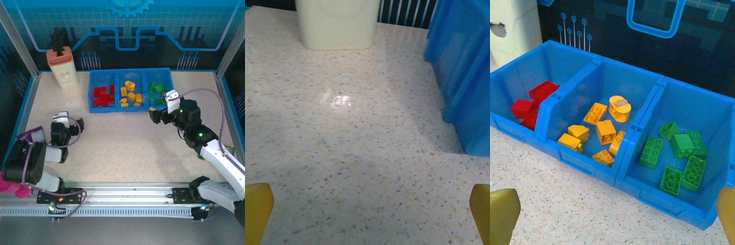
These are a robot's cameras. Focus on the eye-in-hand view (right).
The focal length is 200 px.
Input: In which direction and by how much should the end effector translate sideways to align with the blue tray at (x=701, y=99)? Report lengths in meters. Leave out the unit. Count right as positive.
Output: 0.173
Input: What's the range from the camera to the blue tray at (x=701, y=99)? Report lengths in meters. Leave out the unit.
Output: 0.406
